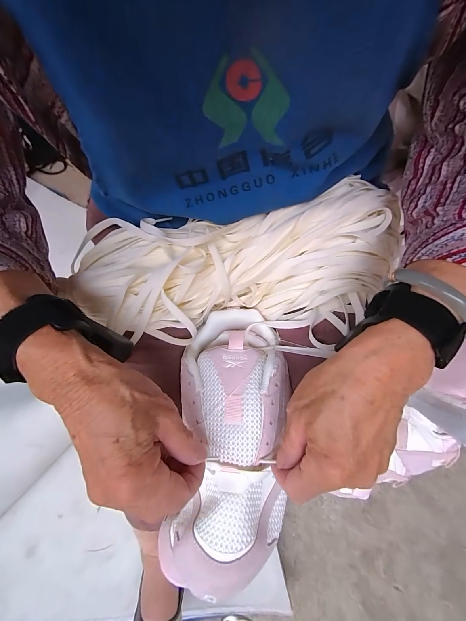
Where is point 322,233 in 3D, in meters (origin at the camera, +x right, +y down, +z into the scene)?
(0.087, -0.075, 0.251)

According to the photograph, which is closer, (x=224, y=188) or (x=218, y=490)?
(x=218, y=490)

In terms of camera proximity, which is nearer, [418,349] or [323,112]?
[418,349]

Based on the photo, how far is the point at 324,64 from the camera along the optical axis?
6.46 inches

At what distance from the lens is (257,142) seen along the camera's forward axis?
22.5 cm

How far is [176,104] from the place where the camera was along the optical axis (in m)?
0.184

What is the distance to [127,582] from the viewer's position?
529mm

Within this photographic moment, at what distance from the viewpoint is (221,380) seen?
24.4cm

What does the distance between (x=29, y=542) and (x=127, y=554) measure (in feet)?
0.703

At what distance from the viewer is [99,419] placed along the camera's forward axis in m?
0.157

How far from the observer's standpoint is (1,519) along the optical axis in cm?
55.7

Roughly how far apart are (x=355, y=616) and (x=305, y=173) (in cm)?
80.4

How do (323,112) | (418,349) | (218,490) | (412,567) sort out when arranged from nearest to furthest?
(418,349) < (323,112) < (218,490) < (412,567)

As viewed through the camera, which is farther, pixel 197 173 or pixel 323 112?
pixel 197 173

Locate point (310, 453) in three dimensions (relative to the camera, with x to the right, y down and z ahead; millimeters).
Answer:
(51, 95, 171)

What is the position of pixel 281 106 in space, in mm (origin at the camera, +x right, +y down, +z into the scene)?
(35, -147, 187)

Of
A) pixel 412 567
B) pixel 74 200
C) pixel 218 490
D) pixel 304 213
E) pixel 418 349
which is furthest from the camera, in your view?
pixel 74 200

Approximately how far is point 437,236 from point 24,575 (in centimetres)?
90.7

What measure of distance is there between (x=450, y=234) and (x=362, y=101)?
117mm

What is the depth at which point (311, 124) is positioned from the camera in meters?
0.208

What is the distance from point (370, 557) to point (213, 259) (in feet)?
2.317

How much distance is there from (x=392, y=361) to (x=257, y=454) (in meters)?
0.135

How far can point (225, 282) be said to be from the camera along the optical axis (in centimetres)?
26.2
